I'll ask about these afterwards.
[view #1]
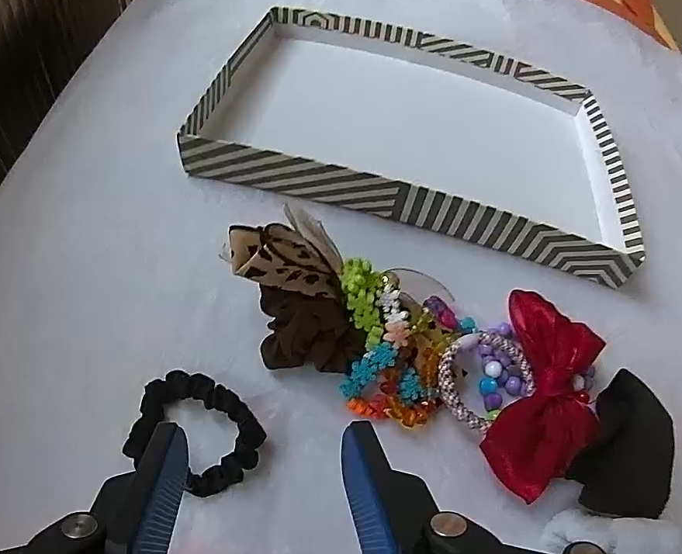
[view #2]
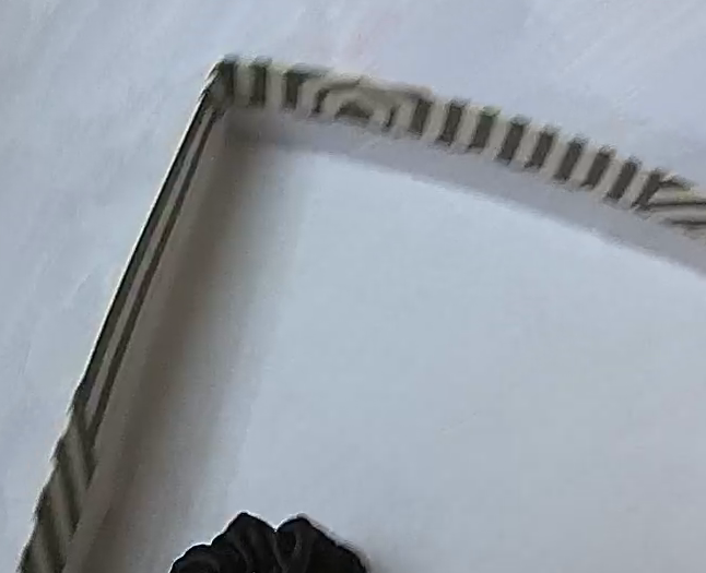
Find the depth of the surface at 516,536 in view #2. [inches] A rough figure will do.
around 7 in
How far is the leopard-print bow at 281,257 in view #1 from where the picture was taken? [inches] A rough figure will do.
around 8 in
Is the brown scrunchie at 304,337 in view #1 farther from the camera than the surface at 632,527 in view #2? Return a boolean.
true
